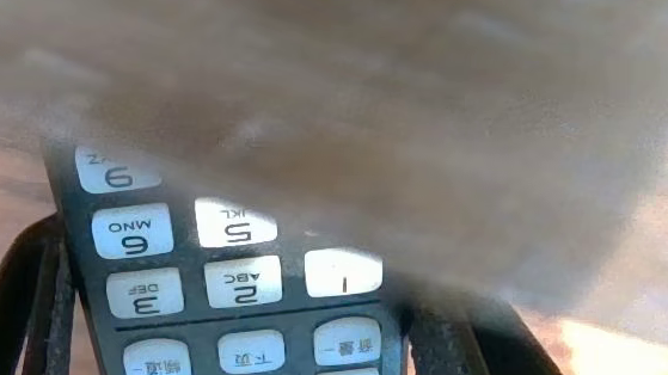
1. Is pixel (x=629, y=146) in excess of 4 in from the lens? Answer yes or no.
Yes
2. Could you work out the distance between pixel (x=206, y=266) and pixel (x=197, y=232)? Reply in plain English.
Approximately 0.2 in.
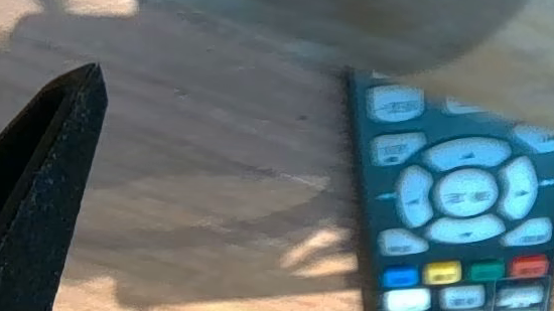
3. Is pixel (x=225, y=292) in excess of 12 in from the lens? Answer yes or no.
No
4. Could you work out the distance between pixel (x=291, y=255) and pixel (x=480, y=165)? Reply in plain English.
Approximately 2.6 in.
